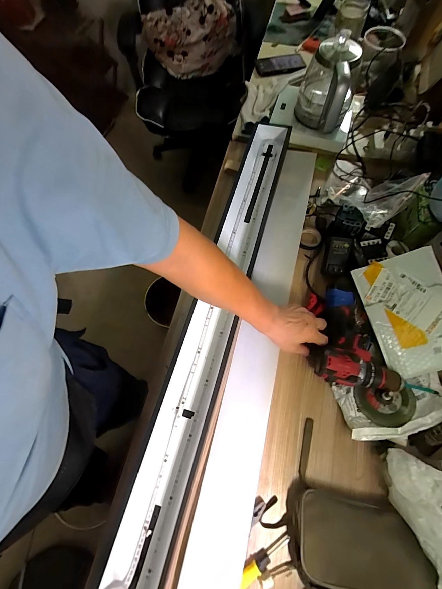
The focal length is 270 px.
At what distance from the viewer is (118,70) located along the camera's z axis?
185.1 cm

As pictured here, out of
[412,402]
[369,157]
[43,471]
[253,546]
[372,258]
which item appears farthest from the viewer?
[369,157]

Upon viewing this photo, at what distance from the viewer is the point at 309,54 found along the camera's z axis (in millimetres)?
929

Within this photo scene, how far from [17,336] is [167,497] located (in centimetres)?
41.7

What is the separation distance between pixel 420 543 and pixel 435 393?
0.232 metres

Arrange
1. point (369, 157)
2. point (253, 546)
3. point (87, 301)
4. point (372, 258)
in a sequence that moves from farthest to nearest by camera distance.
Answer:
point (87, 301), point (369, 157), point (372, 258), point (253, 546)

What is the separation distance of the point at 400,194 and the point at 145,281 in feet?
3.396

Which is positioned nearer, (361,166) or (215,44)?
(361,166)

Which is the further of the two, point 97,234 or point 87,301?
point 87,301

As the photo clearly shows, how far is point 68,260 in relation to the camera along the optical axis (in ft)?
0.770

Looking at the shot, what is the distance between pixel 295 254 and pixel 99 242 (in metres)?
0.451

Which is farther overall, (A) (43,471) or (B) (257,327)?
(B) (257,327)

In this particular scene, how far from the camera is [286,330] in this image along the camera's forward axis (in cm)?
48.9

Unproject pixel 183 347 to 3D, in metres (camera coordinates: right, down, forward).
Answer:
(-0.074, 0.105, 0.527)

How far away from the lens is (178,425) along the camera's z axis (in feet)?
1.643

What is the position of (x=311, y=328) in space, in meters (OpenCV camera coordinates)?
(0.168, 0.063, 0.499)

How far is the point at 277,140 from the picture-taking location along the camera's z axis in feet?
2.453

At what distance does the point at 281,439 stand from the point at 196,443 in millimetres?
165

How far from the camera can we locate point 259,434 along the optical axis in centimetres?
50.8

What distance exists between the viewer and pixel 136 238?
0.251m

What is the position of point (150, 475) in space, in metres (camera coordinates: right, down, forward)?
(-0.125, 0.321, 0.473)

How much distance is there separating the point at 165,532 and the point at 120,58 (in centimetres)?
241.1

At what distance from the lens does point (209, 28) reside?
4.150 ft
